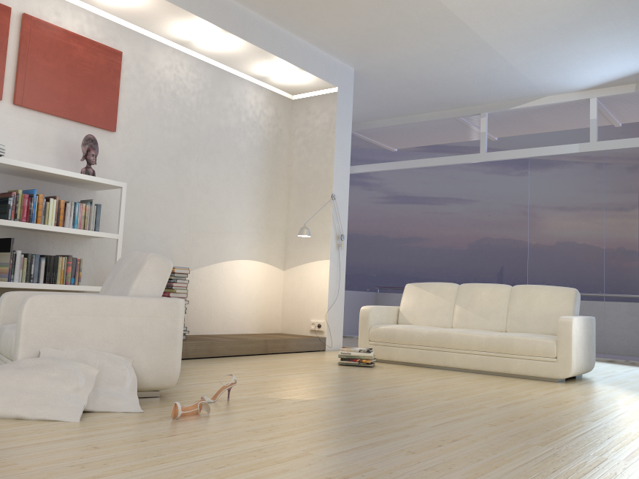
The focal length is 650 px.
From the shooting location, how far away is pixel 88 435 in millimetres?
2730

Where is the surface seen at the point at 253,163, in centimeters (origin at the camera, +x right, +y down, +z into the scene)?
(-80, -92, 778)

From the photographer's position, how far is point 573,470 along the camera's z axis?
100 inches

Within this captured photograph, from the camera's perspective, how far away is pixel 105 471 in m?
2.21

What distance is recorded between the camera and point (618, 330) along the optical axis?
27.1ft

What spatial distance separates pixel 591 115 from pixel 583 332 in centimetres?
402

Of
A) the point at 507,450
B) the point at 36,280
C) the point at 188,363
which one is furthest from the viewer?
the point at 188,363

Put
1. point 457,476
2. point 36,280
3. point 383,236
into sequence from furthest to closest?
point 383,236
point 36,280
point 457,476

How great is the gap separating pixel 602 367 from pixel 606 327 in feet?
3.83

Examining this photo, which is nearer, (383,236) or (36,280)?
(36,280)

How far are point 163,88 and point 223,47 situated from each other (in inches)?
30.9

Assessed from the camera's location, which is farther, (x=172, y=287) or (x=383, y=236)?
(x=383, y=236)

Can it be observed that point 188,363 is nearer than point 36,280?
No

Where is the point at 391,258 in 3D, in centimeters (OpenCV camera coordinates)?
(159, 43, 1430)

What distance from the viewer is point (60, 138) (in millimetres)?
5743

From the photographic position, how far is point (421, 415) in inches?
143

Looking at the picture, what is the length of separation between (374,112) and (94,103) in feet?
17.2

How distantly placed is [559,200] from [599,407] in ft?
16.6

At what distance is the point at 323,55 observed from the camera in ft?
25.5

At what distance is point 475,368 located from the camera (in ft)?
19.7

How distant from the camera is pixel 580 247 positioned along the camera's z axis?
8.62 meters

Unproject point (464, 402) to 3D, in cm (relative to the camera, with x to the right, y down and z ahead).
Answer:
(93, 105, 418)

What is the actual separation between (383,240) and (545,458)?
11.7 m
